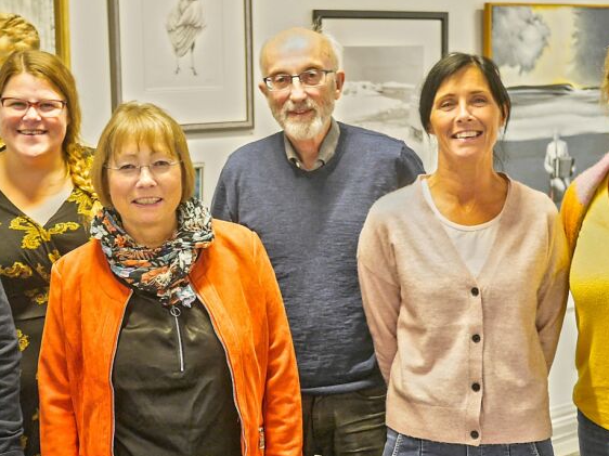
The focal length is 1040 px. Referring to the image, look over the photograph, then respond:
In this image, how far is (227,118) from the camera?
3.45m

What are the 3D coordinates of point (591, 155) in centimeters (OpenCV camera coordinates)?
(124, -31, 463)

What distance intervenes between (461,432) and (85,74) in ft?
5.54

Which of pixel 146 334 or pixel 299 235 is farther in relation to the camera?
pixel 299 235

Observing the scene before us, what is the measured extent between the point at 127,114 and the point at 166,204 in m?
0.18

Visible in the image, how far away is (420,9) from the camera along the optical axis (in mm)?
3956

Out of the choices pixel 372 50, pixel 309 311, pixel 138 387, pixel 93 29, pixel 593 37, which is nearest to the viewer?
pixel 138 387

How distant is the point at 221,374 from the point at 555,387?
3031 millimetres

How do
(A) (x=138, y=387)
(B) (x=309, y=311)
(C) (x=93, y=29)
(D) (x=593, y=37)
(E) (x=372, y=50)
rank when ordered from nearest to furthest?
(A) (x=138, y=387), (B) (x=309, y=311), (C) (x=93, y=29), (E) (x=372, y=50), (D) (x=593, y=37)

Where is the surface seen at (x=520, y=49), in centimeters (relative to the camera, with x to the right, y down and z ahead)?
(86, -71, 429)

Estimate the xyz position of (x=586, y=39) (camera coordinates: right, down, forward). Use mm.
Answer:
(1186, -790, 4519)

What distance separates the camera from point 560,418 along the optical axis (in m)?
4.69

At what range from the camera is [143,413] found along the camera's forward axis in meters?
1.92

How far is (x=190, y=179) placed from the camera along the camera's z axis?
2022 millimetres

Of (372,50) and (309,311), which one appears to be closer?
(309,311)

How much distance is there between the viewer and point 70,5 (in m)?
3.06

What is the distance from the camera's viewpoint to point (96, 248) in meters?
2.00

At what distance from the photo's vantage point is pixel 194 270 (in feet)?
6.55

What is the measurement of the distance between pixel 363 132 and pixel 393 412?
71cm

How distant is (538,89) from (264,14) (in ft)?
4.59

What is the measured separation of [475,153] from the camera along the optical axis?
202 centimetres

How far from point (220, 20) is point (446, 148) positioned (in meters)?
1.53
